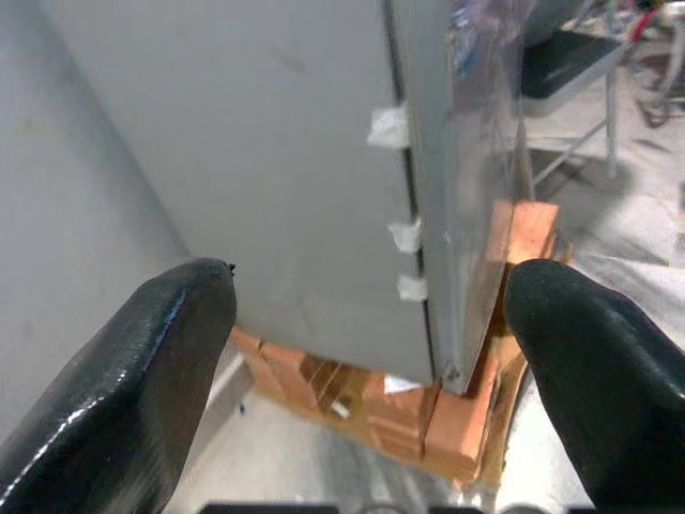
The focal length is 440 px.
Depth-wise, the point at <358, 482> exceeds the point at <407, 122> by 43.7cm.
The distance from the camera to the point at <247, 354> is 89.4cm.
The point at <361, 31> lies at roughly 31.9cm from the camera.
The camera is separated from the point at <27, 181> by 54.3cm.
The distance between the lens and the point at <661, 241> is 106.4cm.
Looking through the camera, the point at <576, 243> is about 110.8cm away.
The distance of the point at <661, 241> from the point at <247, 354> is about 102.2cm.
